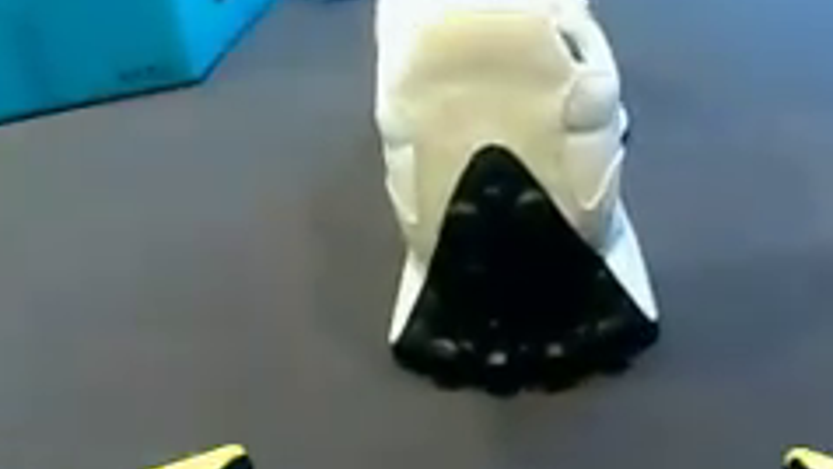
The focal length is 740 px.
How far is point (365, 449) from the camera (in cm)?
22.3
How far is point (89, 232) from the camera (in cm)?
36.2
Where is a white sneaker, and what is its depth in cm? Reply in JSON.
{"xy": [523, 288], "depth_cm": 22.5}
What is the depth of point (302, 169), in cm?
39.7
